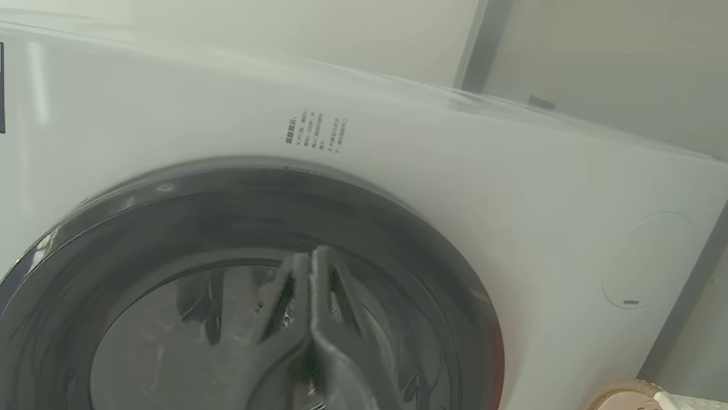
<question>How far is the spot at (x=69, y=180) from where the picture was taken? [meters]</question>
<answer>0.328 meters</answer>
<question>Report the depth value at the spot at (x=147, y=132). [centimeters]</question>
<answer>32.9 centimeters</answer>
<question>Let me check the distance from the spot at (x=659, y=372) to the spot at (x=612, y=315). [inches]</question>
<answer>3.7 inches</answer>
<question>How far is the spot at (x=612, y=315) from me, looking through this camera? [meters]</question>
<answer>0.529 meters</answer>
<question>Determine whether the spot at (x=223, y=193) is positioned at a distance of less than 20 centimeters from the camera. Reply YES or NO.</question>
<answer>NO</answer>
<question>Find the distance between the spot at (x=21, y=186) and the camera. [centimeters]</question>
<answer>32.1 centimeters</answer>
